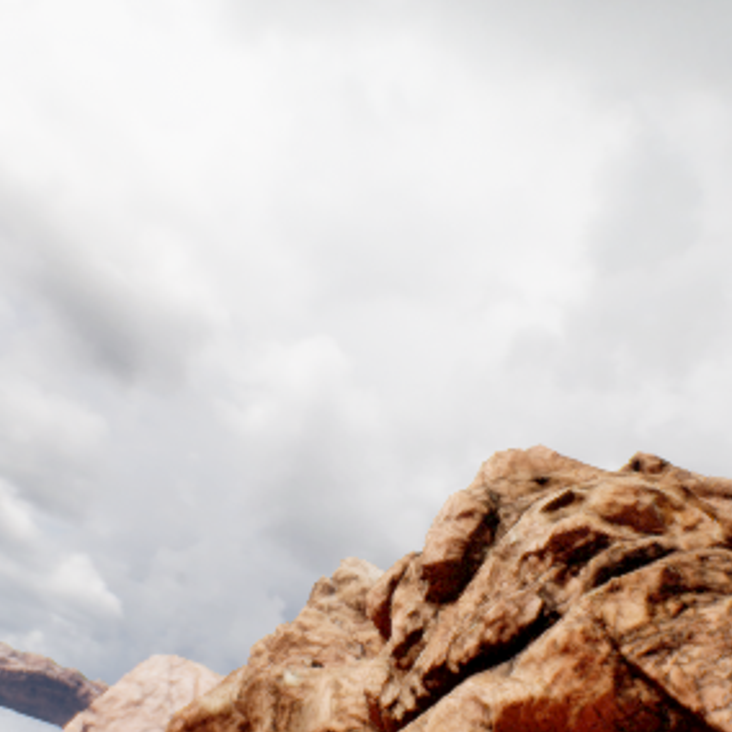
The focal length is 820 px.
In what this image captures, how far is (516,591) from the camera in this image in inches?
983

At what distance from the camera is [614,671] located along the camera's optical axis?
2225 cm

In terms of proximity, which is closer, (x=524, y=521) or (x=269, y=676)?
(x=524, y=521)

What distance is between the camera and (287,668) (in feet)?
120

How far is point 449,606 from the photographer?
87.7ft

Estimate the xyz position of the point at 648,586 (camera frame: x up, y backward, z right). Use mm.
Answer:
(-6965, -24303, 8464)

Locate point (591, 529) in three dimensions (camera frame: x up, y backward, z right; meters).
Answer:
(-5.59, -25.94, 7.17)

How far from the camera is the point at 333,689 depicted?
33818 millimetres

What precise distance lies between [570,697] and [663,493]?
9194 mm

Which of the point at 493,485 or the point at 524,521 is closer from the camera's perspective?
the point at 524,521

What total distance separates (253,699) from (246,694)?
2.42ft

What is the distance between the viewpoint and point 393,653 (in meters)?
27.1

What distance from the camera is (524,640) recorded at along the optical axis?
24101mm

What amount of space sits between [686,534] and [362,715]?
1484 cm

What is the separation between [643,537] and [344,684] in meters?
14.7

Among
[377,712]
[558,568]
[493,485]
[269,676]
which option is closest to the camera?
[558,568]

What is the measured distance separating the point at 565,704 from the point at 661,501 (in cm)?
901

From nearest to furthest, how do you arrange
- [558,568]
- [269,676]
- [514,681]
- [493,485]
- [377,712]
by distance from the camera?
[514,681] → [558,568] → [377,712] → [493,485] → [269,676]

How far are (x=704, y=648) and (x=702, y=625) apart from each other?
2.48 feet

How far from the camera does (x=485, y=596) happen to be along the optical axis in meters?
26.0

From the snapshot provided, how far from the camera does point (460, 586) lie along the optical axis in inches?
1066

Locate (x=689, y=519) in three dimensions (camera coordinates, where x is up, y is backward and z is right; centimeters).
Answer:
(-568, -2808, 1110)
